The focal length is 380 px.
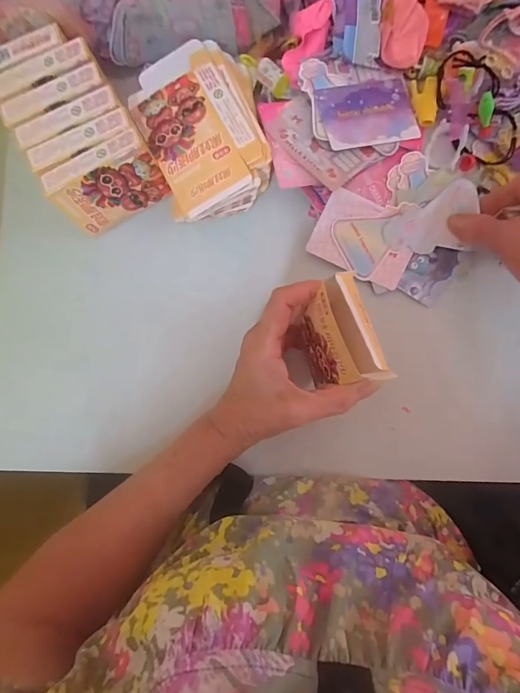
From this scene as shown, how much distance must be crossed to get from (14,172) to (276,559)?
1.379ft

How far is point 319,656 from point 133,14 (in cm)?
46.6

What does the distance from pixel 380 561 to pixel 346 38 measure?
42.3 centimetres

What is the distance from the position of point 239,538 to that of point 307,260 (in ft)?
0.768

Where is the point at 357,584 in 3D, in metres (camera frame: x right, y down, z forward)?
(0.059, 0.144, 0.228)

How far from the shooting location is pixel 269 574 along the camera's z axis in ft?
0.724

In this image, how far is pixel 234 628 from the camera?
18.7cm

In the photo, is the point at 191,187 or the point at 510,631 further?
the point at 191,187

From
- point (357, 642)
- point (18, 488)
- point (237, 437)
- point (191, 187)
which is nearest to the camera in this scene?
point (357, 642)

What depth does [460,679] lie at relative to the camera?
0.174 meters

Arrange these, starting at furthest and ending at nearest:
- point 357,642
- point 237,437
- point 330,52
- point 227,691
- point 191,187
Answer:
point 330,52 > point 191,187 > point 237,437 > point 357,642 > point 227,691

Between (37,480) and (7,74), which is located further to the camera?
(37,480)

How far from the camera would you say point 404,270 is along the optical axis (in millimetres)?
333

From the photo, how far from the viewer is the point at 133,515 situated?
0.285 m

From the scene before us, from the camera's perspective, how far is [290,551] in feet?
0.795

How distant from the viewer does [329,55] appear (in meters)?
0.351

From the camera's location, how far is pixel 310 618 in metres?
0.204

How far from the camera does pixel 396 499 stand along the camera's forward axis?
12.26 inches

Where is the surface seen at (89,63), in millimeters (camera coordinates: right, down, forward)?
(-139, -230, 306)

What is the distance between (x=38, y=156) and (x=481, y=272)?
38.4 centimetres

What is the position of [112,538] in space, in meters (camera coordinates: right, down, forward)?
(-0.108, 0.140, 0.275)

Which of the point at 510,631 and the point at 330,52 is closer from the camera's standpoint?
the point at 510,631

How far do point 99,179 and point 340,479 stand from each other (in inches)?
12.46
